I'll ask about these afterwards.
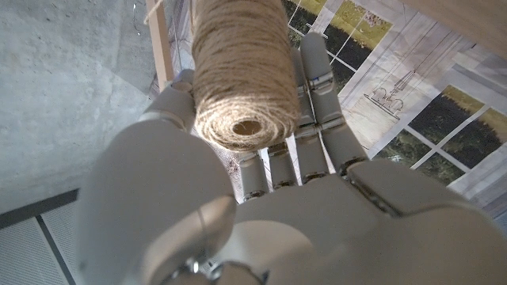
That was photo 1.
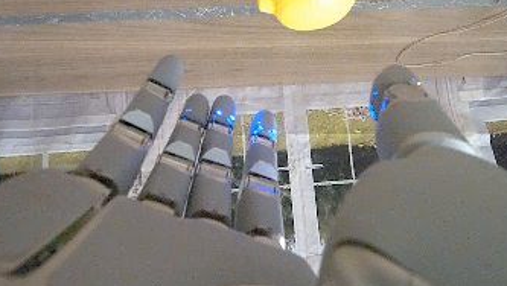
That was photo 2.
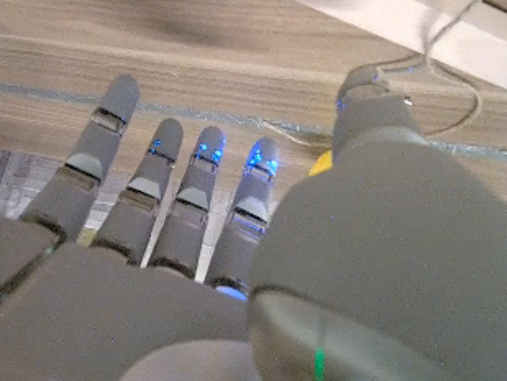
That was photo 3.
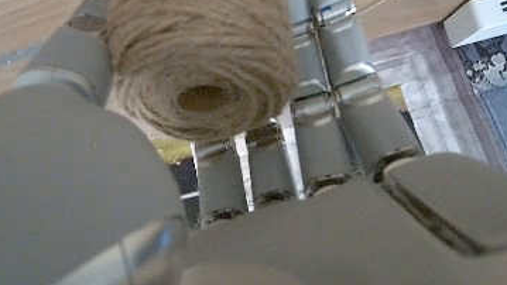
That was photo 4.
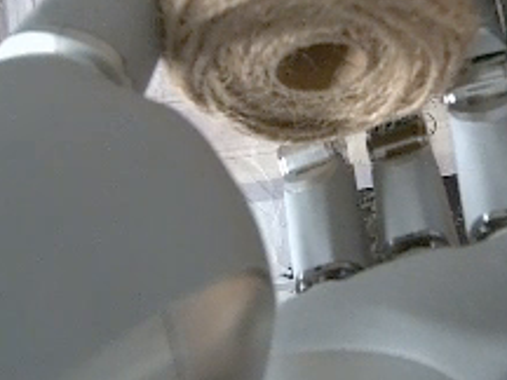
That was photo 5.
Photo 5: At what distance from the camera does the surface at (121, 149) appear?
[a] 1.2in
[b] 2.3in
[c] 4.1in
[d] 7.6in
b
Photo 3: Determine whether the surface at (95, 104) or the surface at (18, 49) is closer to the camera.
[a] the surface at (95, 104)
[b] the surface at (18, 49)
b
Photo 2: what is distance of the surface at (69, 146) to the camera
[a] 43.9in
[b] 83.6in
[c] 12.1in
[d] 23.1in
d
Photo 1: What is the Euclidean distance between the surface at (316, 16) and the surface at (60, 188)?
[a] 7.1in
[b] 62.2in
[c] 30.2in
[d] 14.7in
b
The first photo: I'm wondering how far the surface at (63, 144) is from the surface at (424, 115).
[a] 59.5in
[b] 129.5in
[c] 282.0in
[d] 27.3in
a
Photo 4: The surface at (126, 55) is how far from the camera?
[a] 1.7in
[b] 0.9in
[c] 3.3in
c
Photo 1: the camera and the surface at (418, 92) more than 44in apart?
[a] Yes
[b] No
b
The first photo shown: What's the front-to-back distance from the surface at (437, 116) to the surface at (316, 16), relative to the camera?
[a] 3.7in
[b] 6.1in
a
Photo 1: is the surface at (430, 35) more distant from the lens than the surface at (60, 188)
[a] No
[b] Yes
a
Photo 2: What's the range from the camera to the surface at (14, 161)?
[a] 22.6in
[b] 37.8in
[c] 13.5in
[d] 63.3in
a
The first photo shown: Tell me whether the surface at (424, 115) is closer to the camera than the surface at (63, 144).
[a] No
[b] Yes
b
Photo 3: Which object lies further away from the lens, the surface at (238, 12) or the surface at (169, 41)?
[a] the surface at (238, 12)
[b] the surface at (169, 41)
b
